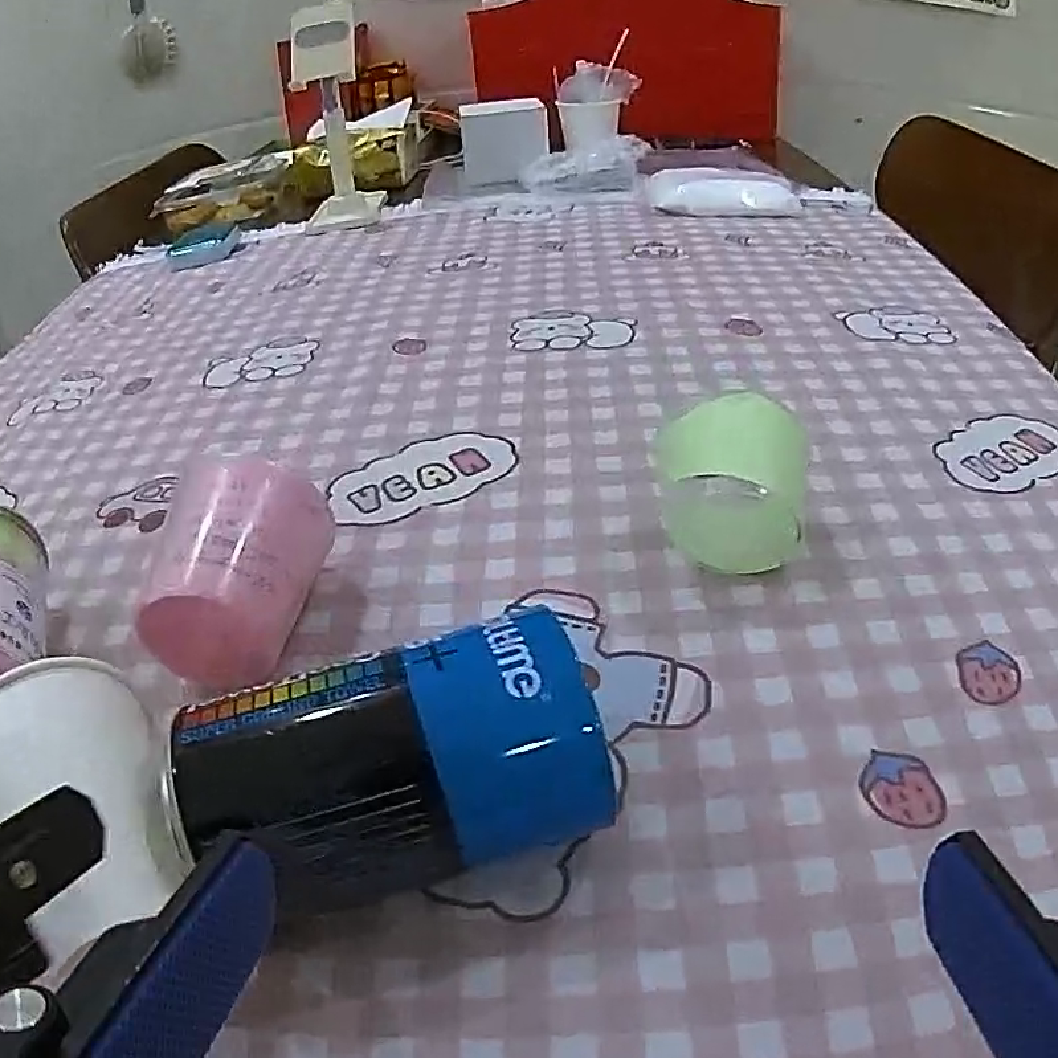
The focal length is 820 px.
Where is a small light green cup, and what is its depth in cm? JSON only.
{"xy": [728, 462], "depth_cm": 29.1}
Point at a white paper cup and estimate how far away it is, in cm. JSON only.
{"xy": [52, 726], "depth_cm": 18.9}
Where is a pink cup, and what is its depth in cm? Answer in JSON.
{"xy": [250, 529], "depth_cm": 27.2}
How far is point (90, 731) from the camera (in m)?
0.194
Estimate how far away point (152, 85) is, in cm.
100.2
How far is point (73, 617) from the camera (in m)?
0.317
